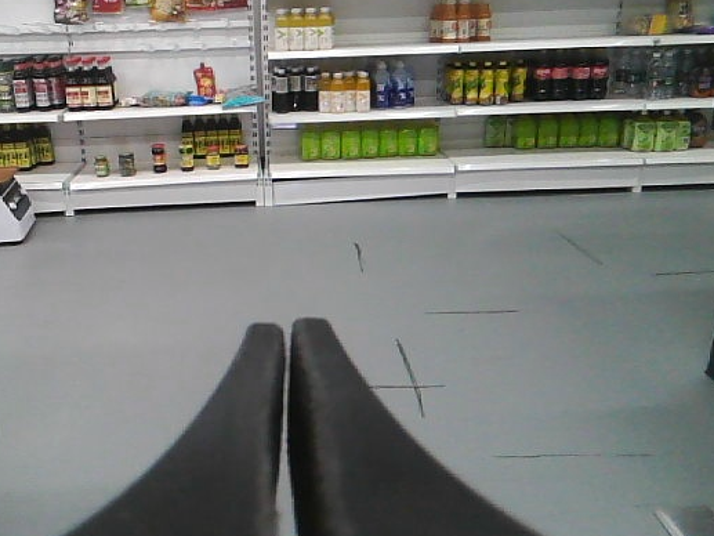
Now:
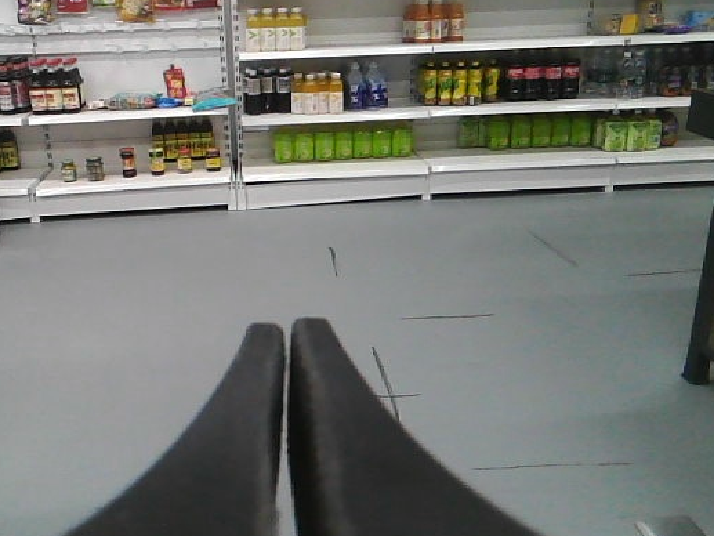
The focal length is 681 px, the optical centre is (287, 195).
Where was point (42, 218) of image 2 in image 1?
[75, 212]
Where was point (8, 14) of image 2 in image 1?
[45, 14]
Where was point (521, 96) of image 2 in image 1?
[548, 95]
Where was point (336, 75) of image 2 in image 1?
[363, 74]
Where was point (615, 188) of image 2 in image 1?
[642, 189]
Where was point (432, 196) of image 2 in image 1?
[458, 195]
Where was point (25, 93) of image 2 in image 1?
[61, 90]
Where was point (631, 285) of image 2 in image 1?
[657, 284]
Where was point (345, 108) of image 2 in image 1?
[372, 107]
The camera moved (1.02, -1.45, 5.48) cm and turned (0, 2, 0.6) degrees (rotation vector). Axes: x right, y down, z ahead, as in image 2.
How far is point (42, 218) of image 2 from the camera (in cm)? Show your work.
Match in image 1: (75, 212)
Lens distortion: small
Without the rotation = (75, 212) rotated by (0, -2, -0.6) degrees = (49, 215)
Disparity in x = 49 − 42 = 7 px, too small to triangulate
Depth ≈ 310.1 cm
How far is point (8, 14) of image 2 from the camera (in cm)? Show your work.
Match in image 1: (45, 14)
Lens distortion: small
Without the rotation = (45, 14) rotated by (0, -2, -0.6) degrees = (16, 14)
Disparity in x = 16 − 8 = 8 px, too small to triangulate
Depth ≈ 321.1 cm
